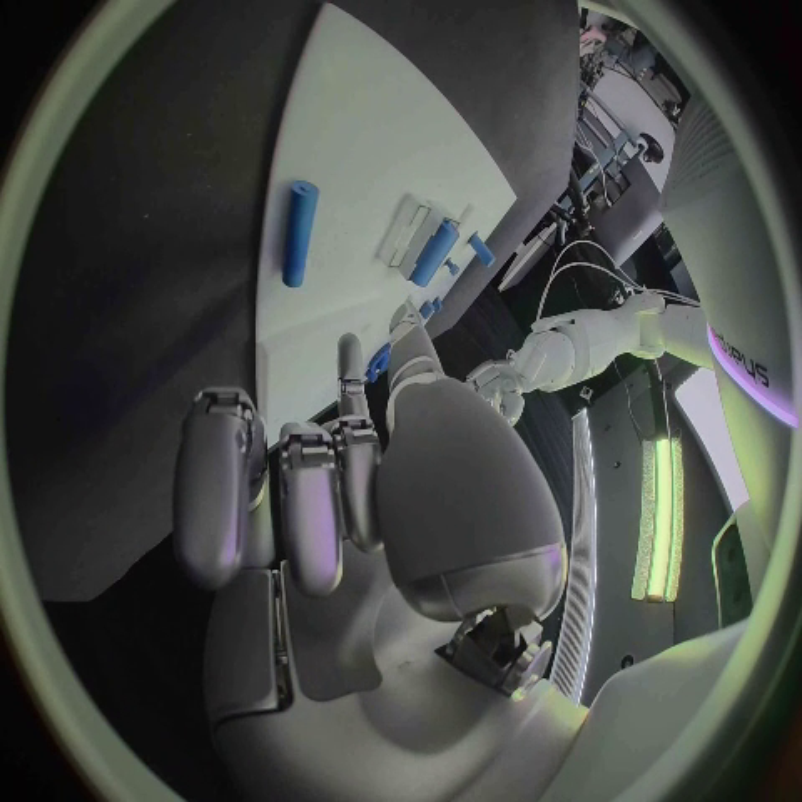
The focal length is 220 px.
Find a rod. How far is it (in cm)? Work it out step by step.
Pixel: (298, 231)
Edge pixels: (294, 287), (305, 180)
Apparent span = √((305 - 294)² + (287 - 180)²) = 108 px
True span ≈ 4.9 cm
Distance = focal length · true span / apparent span = 220 · 4.9 / 108 = 10.0 cm
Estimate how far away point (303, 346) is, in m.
0.209
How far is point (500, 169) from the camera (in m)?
0.195
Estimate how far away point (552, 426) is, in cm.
199.5
